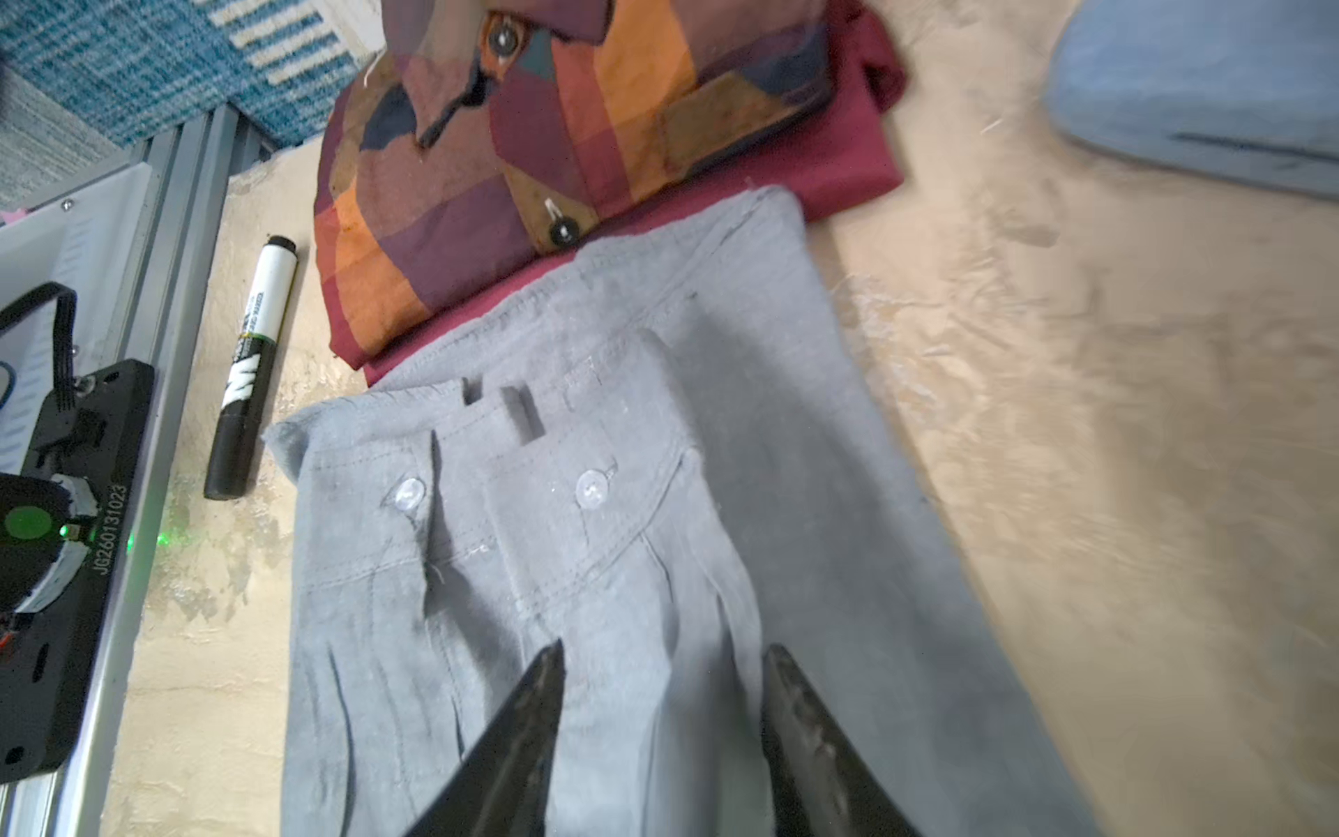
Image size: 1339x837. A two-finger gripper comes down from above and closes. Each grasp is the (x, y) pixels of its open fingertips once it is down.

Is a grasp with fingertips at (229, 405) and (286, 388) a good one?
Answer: Yes

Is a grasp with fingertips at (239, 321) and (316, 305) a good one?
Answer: Yes

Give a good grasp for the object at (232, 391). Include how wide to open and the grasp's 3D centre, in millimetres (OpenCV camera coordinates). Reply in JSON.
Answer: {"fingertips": [[211, 415], [302, 383]], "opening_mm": 59, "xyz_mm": [-217, -7, 250]}

